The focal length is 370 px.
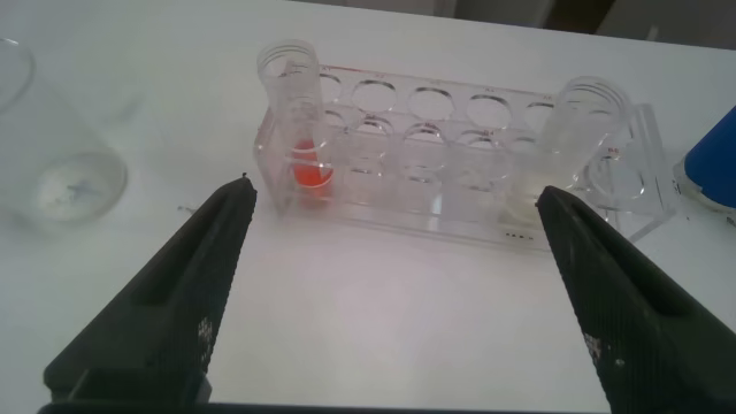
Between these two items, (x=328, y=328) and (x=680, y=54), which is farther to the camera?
(x=680, y=54)

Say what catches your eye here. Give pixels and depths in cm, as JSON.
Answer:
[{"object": "red-pigment tube", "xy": [297, 115], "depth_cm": 23.1}]

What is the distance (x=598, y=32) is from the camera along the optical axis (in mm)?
1316

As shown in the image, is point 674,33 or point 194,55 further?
point 674,33

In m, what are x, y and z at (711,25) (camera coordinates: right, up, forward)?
(1.077, 0.576, 1.153)

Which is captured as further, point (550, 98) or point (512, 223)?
point (512, 223)

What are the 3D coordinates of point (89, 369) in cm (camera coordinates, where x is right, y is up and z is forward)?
(-4.7, -2.7, 6.3)

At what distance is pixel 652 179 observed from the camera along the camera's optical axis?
0.710 feet

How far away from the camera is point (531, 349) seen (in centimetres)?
23.7

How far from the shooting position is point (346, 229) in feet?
0.90

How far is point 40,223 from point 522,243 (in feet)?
1.15

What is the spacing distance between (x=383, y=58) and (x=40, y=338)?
1.121 feet

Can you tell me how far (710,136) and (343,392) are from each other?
0.31 m

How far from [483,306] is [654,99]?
266 millimetres

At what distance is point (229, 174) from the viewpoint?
294 mm

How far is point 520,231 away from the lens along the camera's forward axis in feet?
0.88

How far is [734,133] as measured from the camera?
24.5 centimetres

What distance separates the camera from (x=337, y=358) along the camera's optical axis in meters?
0.23
